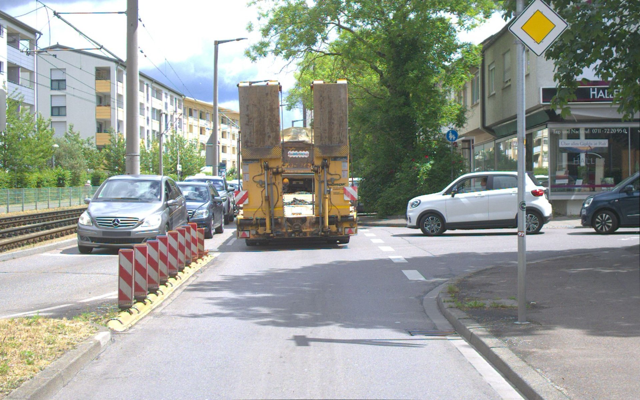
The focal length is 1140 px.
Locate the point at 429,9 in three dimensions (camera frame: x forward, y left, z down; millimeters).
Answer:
(36855, -3594, -5984)

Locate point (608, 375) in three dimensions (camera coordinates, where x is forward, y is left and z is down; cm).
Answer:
(821, -209, 128)

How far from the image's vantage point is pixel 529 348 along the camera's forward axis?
966 cm

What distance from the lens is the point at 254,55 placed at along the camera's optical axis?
44.7m

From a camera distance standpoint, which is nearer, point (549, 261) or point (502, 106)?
point (549, 261)

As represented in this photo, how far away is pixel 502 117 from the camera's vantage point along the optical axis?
1740 inches

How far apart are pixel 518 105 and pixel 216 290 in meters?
26.8

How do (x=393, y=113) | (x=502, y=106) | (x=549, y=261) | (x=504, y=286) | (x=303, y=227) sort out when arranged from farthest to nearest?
(x=502, y=106), (x=393, y=113), (x=303, y=227), (x=549, y=261), (x=504, y=286)

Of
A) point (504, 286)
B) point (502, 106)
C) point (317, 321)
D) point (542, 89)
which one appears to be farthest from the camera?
point (502, 106)

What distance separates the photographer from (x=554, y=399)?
7.44 m

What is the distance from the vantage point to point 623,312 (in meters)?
11.9

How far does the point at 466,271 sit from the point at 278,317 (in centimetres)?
634

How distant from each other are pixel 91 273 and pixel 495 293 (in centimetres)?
704

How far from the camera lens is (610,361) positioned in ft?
29.2

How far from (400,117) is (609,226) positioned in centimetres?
1464

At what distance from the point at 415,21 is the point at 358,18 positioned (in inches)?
197

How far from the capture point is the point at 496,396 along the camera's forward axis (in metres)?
8.10

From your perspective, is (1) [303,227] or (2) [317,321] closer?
(2) [317,321]

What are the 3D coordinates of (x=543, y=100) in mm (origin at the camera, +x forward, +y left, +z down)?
(35478, -6998, -2950)

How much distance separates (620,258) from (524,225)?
352 inches

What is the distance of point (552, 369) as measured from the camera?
8627 millimetres

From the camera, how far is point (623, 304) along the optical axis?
12.6m

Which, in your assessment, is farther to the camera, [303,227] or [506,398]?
[303,227]
